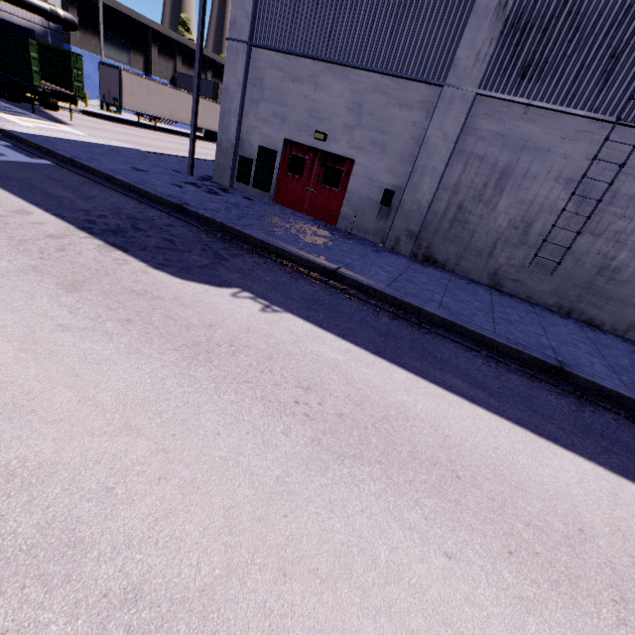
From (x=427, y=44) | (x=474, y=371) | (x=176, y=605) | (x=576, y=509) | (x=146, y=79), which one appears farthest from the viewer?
(x=146, y=79)

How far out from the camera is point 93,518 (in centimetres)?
226

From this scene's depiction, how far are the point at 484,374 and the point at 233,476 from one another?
4.70m

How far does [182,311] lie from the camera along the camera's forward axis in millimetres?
4852

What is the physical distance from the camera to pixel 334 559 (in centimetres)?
244

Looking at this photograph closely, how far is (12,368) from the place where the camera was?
3.16 meters

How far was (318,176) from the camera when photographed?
11922 millimetres

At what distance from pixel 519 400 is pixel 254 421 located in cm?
438

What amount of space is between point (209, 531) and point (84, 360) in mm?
2365

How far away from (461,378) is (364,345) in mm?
1707

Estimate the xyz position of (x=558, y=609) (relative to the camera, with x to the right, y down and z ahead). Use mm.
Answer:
(1936, 2351, 2555)

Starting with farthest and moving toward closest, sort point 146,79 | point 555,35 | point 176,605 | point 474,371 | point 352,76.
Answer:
1. point 146,79
2. point 352,76
3. point 555,35
4. point 474,371
5. point 176,605

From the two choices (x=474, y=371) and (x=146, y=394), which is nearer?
(x=146, y=394)

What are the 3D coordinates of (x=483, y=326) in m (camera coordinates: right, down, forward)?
(3.65, 0.21, 6.96)

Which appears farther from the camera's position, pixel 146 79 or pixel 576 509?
pixel 146 79

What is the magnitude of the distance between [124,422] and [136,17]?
5485 cm

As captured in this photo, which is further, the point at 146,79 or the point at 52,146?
the point at 146,79

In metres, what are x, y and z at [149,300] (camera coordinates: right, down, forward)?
(-2.58, -0.27, 4.87)

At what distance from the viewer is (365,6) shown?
9555mm

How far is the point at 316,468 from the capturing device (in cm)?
309

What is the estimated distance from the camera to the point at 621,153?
8180 mm

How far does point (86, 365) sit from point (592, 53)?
1248cm

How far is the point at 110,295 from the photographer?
4.71m
